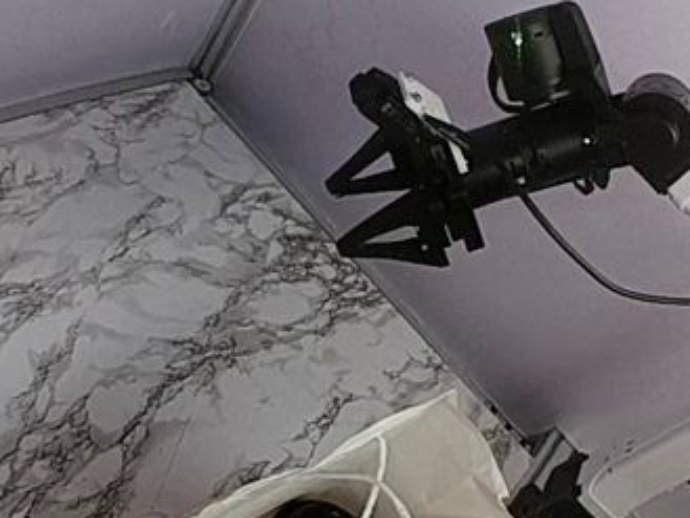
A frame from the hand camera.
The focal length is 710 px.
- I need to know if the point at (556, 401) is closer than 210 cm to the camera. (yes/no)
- Yes.
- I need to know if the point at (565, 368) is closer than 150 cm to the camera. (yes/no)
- Yes.
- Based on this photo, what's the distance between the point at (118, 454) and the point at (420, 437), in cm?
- 30.0 cm.
